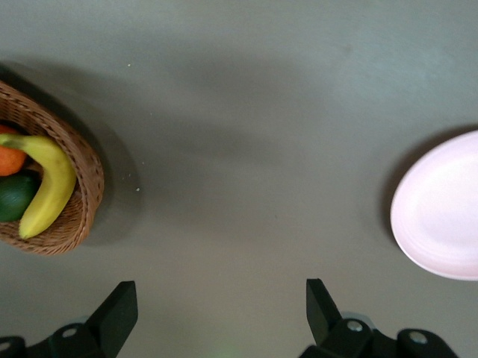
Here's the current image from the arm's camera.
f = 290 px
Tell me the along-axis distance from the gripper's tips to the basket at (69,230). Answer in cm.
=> about 27.7 centimetres
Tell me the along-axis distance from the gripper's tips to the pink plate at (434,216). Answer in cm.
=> about 20.3 centimetres
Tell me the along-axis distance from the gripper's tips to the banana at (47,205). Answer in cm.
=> about 24.8 centimetres
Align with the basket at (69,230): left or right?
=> left
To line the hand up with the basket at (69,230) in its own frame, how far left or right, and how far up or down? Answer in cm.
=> 25.2 centimetres to the left; 5.1 centimetres down
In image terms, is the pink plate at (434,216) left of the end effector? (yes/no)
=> no
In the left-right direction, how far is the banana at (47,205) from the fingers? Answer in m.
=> 0.263 metres to the left
